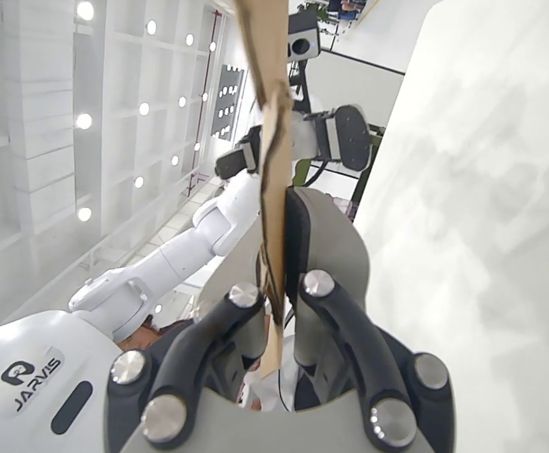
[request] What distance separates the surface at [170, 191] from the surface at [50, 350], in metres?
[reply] They're about 6.870 metres apart.
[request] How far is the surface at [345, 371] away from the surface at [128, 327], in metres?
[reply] 0.642 metres or so.
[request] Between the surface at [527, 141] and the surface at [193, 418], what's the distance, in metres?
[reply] Estimated: 0.317 metres.
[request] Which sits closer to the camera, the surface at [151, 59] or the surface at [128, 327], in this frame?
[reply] The surface at [128, 327], it seems.
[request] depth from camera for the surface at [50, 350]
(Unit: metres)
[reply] That's 0.416 metres.
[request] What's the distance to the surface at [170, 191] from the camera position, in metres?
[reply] Roughly 6.903 metres from the viewpoint.
